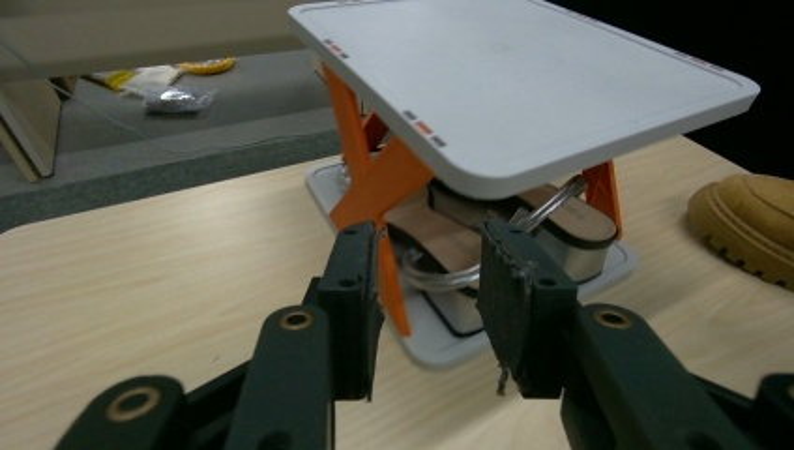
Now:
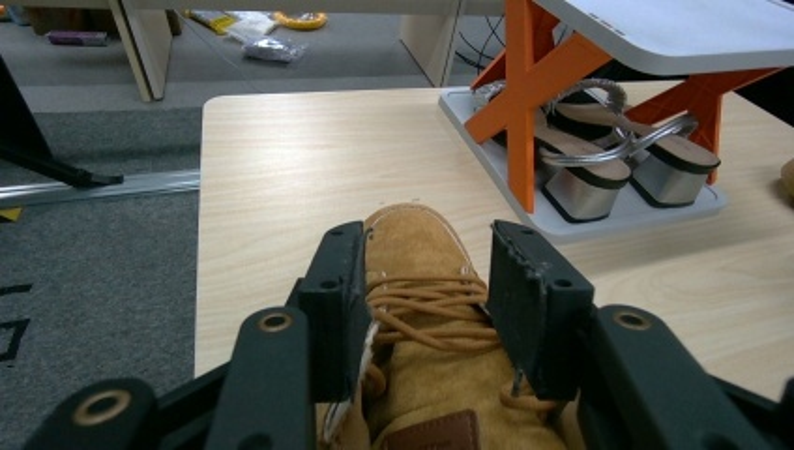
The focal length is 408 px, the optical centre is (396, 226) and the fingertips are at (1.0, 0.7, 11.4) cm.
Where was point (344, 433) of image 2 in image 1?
out of view
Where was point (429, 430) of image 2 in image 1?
out of view
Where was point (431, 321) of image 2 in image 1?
out of view
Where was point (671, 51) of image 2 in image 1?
[502, 168]
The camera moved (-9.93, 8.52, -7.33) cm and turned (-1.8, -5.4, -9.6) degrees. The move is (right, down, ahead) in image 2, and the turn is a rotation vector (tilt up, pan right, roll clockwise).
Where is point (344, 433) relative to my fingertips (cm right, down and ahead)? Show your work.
Match in image 1: out of view, so can't triangulate
Estimated depth ≈ 15.4 cm
Right of the camera = (x - centre x) × depth / focal length = (344 - 396) × 15.4 / 408 = -2.0 cm
Down from the camera = (y - centre y) × depth / focal length = (433 - 226) × 15.4 / 408 = 7.8 cm
Offset = (right, down, depth) - fingertips = (-2.0, 7.8, 15.4) - (1.0, 0.7, 11.4) = (-3.0, 7.1, 4.0) cm
If I closed now, would that point be between the fingertips? no
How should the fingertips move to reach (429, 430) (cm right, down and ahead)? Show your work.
Match in image 1: out of view, so can't triangulate
Estimated depth ≈ 14.9 cm
Right of the camera = (x - centre x) × depth / focal length = (429 - 396) × 14.9 / 408 = 1.2 cm
Down from the camera = (y - centre y) × depth / focal length = (430 - 226) × 14.9 / 408 = 7.5 cm
Offset = (right, down, depth) - fingertips = (1.2, 7.5, 14.9) - (1.0, 0.7, 11.4) = (0.2, 6.8, 3.5) cm
If I closed now, would that point be between the fingertips? no
